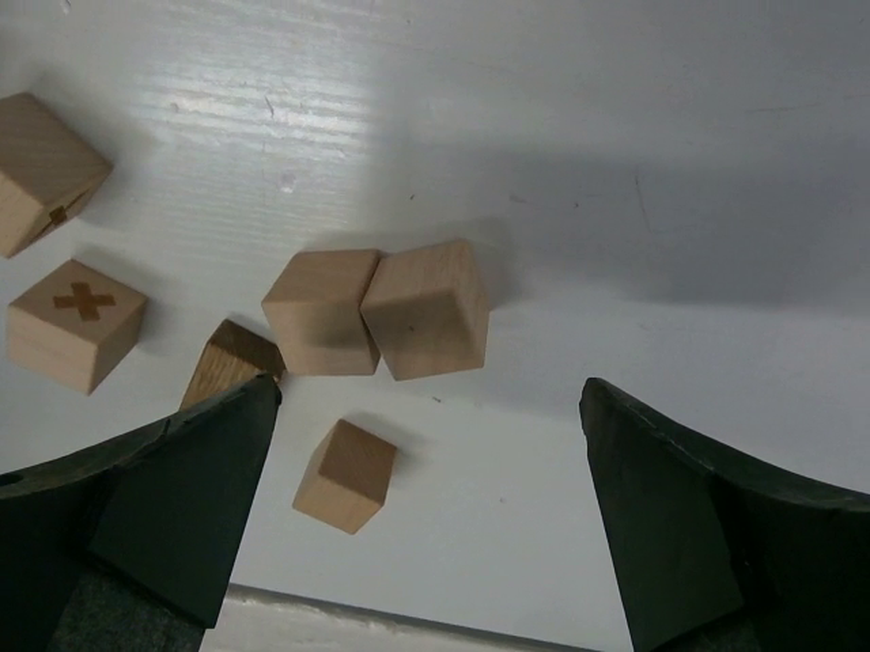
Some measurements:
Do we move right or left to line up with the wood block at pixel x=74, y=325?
Going by the photo, left.
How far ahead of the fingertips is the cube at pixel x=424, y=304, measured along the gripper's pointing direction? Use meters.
Looks like 0.018m.
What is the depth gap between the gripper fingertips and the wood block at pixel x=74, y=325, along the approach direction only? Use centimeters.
3.0cm more.
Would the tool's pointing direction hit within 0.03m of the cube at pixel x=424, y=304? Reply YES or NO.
YES
